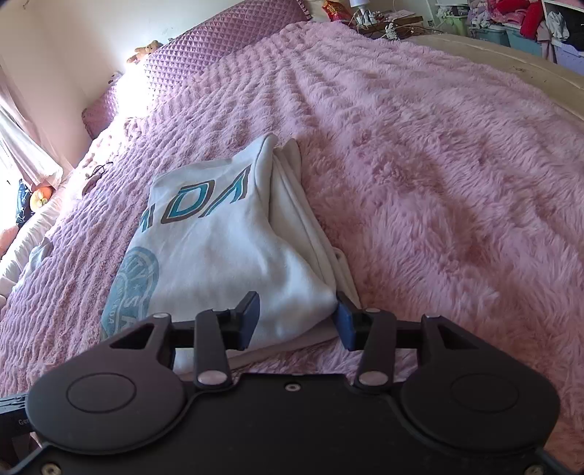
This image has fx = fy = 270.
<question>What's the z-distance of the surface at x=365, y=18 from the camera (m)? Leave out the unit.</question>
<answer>1.039</answer>
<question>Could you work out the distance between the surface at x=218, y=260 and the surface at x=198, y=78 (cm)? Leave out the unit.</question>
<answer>176.6</answer>
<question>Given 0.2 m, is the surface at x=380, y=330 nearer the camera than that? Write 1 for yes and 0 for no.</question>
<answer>1</answer>
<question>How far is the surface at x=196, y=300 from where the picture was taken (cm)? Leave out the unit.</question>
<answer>16.3</answer>
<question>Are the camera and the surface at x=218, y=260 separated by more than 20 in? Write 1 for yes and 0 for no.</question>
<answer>0</answer>
